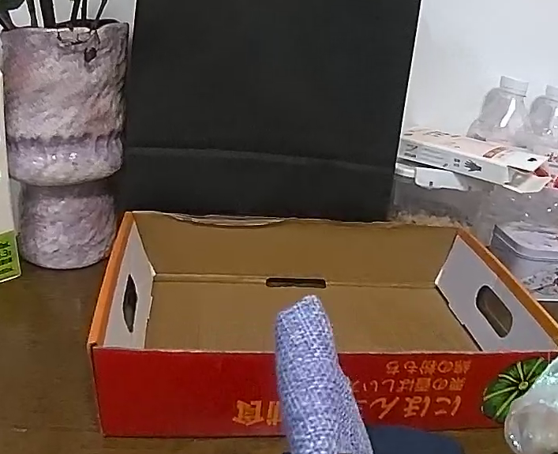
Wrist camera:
Question: Estimate the distance between the camera and point column 73, row 113.
(1) 98.8 centimeters
(2) 50.3 centimeters
Answer: (2) 50.3 centimeters

Question: 85 centimeters: is point column 451, row 32 farther than that from the camera?
(1) Yes
(2) No
Answer: (2) No

Question: Of the two, point column 427, row 200 and point column 185, row 453, which one is farther back?
(1) point column 185, row 453
(2) point column 427, row 200
Answer: (2) point column 427, row 200

Question: Which lies at the greater depth: point column 527, row 90 or point column 60, row 25?
(1) point column 527, row 90
(2) point column 60, row 25
Answer: (1) point column 527, row 90

